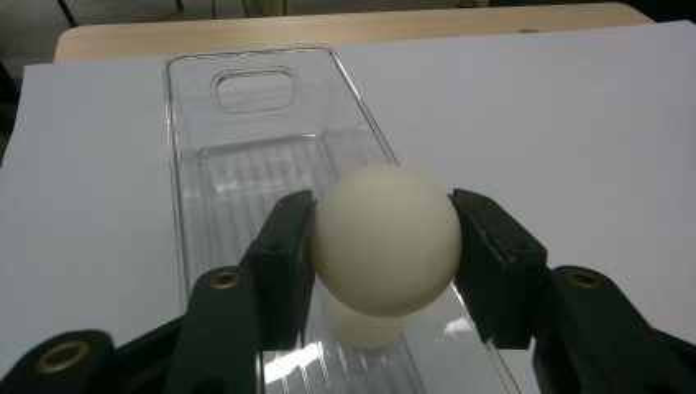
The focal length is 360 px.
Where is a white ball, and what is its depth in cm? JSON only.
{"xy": [384, 242], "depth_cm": 7.1}
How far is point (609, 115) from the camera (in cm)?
34.8
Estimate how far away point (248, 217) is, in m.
0.23
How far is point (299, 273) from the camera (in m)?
0.08
